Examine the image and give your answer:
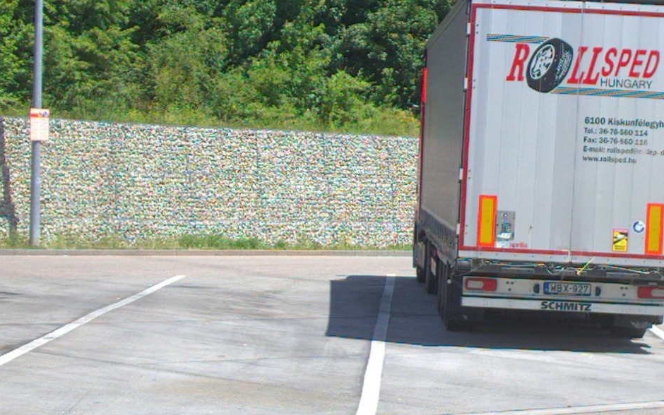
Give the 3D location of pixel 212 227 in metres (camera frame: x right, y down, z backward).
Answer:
(-2.53, 0.42, -51.62)

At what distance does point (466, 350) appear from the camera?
25950 millimetres

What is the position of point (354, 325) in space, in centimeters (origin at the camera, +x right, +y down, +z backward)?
(28, 142, -2934)

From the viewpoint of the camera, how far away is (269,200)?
53.0 meters

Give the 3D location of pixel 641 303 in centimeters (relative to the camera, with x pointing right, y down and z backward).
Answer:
(344, 106, -2676)

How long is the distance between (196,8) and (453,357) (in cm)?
3183

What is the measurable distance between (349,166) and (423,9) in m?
6.21

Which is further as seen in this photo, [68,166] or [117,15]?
[117,15]

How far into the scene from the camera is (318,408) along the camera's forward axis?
19.4 meters

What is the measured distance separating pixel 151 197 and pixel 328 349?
84.5ft

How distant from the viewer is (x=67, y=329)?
26764 millimetres

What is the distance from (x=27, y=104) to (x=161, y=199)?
3.77 metres

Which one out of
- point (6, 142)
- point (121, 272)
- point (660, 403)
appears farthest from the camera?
point (6, 142)

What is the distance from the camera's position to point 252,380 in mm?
21748

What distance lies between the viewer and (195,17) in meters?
54.9

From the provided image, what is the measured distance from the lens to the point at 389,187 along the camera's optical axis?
182 feet

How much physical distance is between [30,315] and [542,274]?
19.9ft

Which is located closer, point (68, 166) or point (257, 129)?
point (68, 166)

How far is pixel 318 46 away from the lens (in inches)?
2259

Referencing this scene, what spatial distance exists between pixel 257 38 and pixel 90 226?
9085 mm

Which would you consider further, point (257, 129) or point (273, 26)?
point (273, 26)

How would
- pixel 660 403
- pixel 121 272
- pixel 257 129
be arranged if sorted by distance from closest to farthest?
pixel 660 403 < pixel 121 272 < pixel 257 129

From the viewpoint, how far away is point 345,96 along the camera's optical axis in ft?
190
